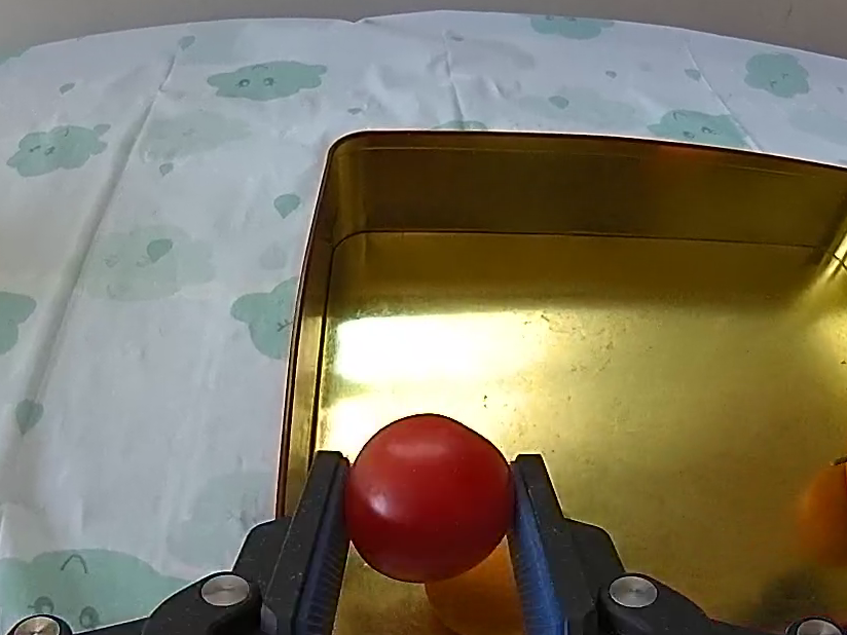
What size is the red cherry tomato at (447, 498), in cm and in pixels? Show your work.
Actual size ≈ 2.9 cm
Endpoints: (344, 498), (512, 498)
Size in the image = 512 - 344 = 168 px
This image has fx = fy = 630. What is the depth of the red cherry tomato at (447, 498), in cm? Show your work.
Depth = focal length * actual size / size in the image = 630 * 2.9 / 168 = 10.9 cm
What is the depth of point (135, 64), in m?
0.35
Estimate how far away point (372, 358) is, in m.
0.21
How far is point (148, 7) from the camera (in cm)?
48.2
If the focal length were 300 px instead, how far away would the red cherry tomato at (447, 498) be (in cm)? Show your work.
Depth = focal length * actual size / size in the image = 300 * 2.9 / 168 = 5.2 cm
